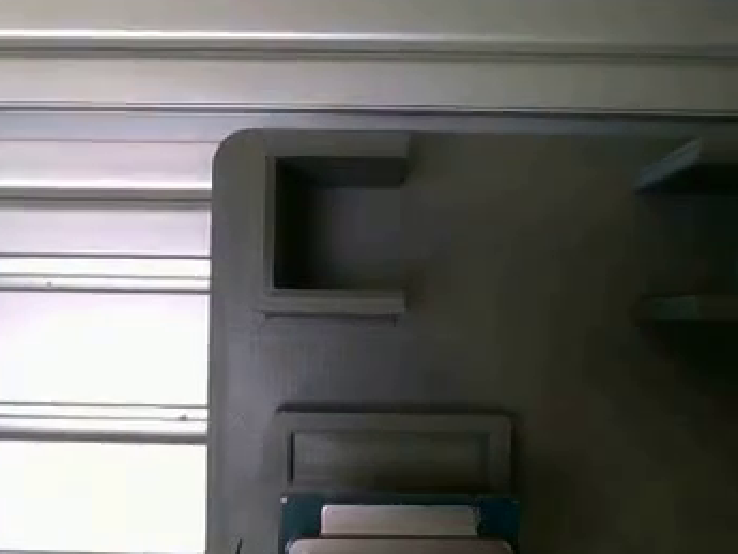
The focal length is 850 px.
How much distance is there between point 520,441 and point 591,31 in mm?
109

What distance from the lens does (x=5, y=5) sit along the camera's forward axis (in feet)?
0.735

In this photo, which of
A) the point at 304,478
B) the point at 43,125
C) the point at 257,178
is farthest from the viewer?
the point at 43,125

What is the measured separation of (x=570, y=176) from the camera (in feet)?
0.719

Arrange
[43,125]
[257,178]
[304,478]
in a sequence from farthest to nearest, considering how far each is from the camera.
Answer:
[43,125] → [304,478] → [257,178]

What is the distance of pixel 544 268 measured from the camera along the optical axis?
0.712ft

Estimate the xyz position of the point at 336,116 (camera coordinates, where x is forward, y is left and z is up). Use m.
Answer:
(0.225, 0.009, 0.042)

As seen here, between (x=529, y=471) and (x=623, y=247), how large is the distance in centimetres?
6.2

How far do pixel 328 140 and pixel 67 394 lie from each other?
10.0 centimetres

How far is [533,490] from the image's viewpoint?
8.41 inches

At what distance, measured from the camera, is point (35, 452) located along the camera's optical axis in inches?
8.59

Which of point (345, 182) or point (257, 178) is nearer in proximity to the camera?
point (257, 178)

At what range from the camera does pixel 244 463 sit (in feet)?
0.692

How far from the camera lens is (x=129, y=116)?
0.224 meters

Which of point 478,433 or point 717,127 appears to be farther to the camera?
point 717,127

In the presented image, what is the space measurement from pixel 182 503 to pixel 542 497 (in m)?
0.093

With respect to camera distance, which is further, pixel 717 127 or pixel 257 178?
pixel 717 127

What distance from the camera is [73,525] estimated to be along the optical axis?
0.713ft

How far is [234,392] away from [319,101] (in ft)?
0.260

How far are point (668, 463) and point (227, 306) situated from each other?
11.9 centimetres

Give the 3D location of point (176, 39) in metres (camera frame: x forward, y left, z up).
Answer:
(0.226, 0.051, 0.062)

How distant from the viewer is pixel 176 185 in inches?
8.78

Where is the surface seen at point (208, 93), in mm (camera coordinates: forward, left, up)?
(225, 42, 48)
